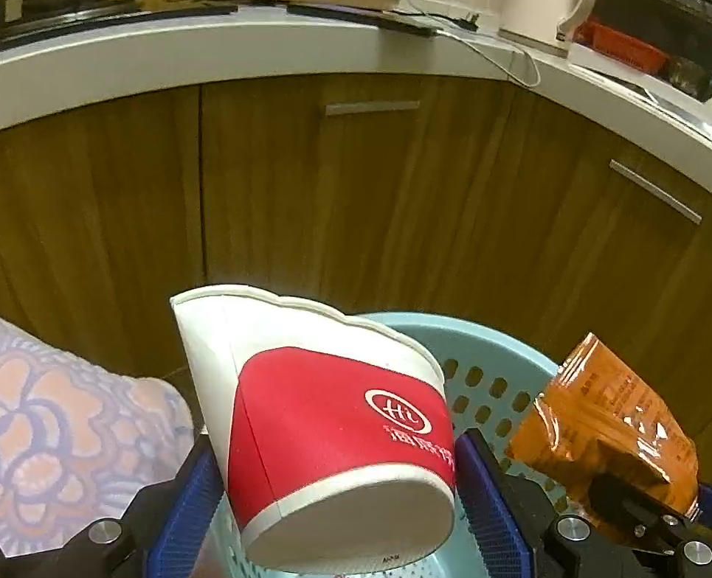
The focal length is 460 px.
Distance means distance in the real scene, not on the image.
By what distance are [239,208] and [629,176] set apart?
47.7cm

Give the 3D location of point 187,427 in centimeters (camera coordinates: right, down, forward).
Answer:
(-8.5, 6.9, 20.9)

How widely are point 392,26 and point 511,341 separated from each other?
32.3cm

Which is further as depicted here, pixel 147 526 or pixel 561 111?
pixel 561 111

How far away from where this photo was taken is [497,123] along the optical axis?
25.13 inches

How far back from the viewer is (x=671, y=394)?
20.54 inches

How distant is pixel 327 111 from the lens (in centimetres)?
44.2

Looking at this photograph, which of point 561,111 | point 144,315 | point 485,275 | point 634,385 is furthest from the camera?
point 485,275

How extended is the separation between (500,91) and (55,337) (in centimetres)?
65.8

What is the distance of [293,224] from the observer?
0.518 metres

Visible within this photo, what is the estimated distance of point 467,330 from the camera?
1.035ft

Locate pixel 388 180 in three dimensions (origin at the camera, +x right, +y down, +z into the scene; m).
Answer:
(0.043, -0.141, 0.581)

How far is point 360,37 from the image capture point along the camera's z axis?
398 mm

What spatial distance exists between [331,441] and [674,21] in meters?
1.251

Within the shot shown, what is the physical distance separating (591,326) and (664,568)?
2.040 feet

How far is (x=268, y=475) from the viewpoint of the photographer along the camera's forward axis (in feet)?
0.297

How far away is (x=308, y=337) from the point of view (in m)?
0.116

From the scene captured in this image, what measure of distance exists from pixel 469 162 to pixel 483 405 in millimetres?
451

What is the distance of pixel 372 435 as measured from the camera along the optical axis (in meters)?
0.096

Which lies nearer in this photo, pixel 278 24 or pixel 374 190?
pixel 278 24

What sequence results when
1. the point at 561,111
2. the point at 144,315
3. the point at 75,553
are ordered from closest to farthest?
the point at 75,553, the point at 144,315, the point at 561,111

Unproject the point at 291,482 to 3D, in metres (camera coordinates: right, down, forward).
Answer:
(-0.013, 0.040, 0.088)

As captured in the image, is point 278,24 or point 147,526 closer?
point 147,526
